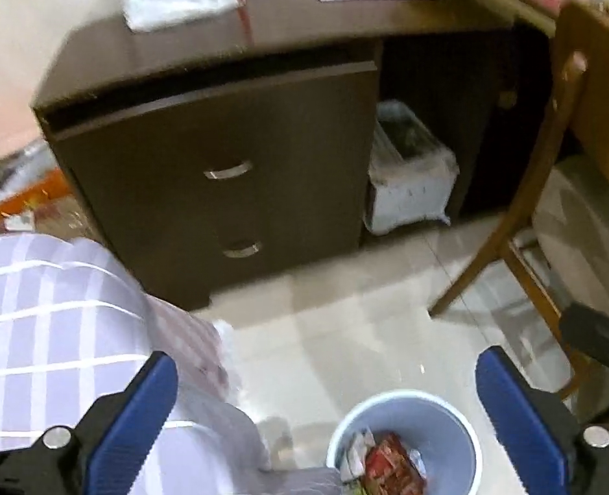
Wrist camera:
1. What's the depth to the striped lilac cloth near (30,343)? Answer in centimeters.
18.8
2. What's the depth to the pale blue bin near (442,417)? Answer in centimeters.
59.3
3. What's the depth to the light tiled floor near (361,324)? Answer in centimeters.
96.2
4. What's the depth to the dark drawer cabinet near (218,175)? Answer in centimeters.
70.4
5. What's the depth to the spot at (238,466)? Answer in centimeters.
17.1
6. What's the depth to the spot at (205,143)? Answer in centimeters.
63.7
